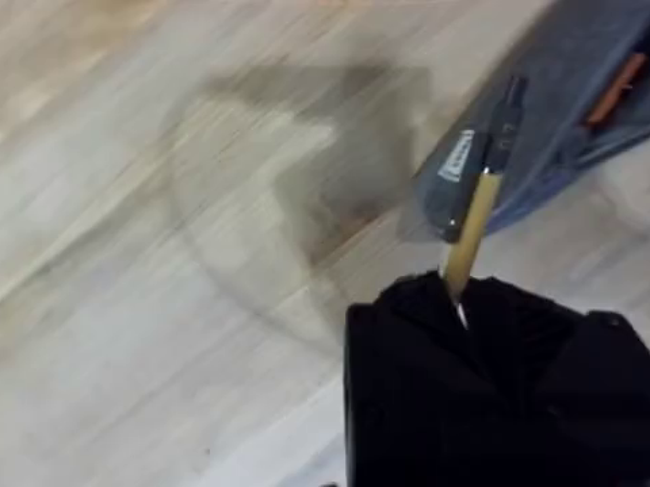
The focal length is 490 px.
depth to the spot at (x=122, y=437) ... 17.4in
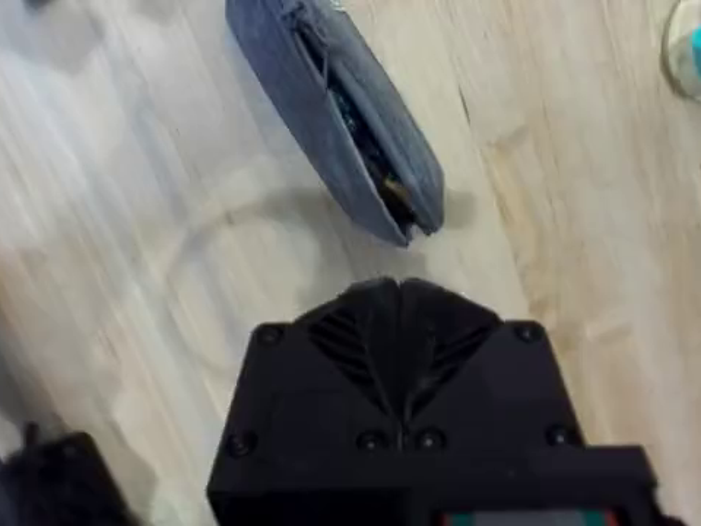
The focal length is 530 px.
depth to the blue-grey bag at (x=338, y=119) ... 13.1in
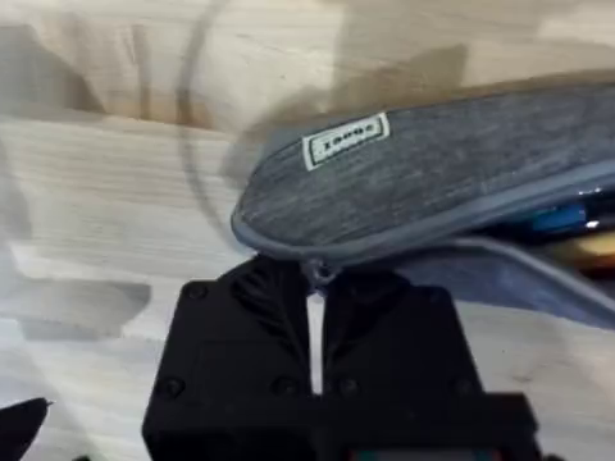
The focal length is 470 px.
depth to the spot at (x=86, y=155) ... 10.0in
